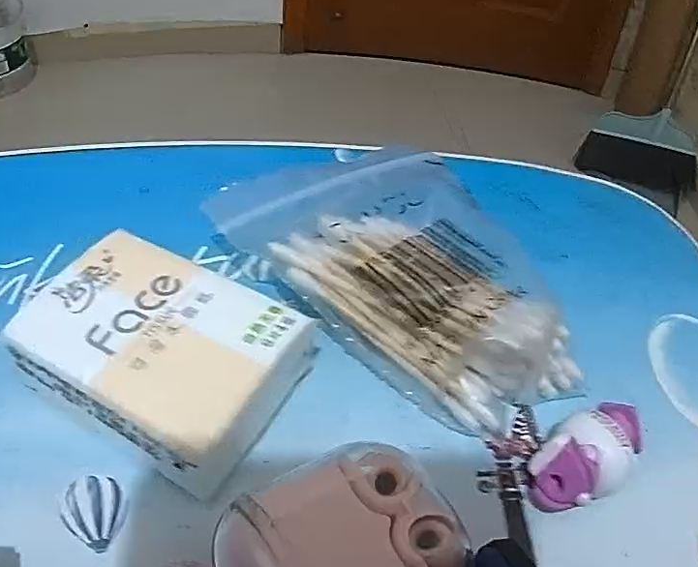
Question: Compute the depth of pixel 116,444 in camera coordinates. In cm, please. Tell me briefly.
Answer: The z-distance from the camera to pixel 116,444 is 13.2 centimetres.

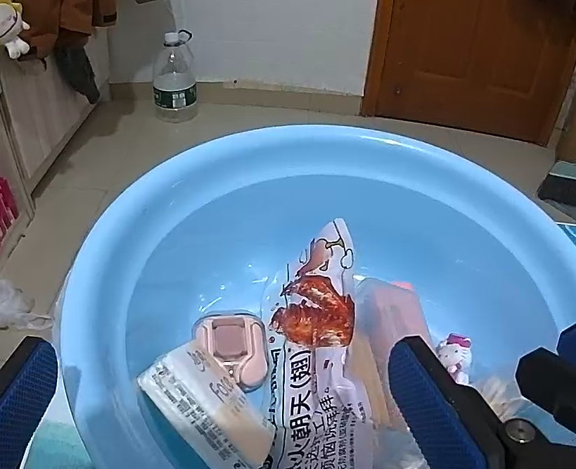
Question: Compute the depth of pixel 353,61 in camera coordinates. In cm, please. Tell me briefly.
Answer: The z-distance from the camera to pixel 353,61 is 150.9 centimetres.

